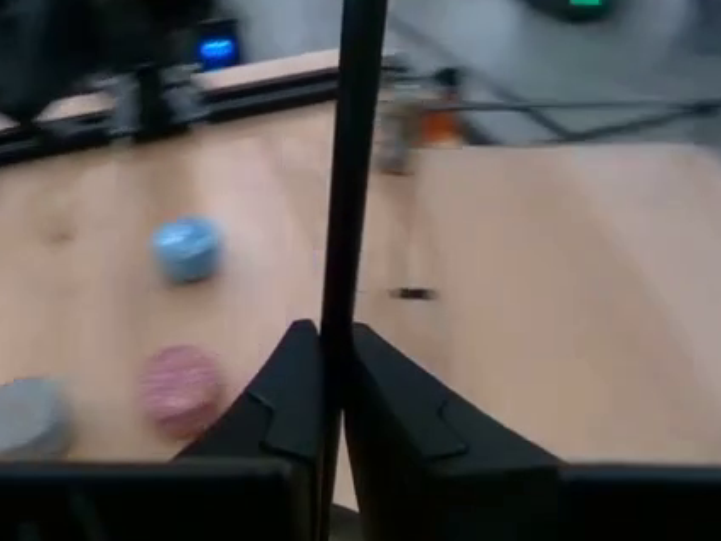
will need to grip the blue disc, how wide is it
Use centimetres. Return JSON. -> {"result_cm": 5.9}
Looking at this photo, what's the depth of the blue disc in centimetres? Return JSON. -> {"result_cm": 51.9}
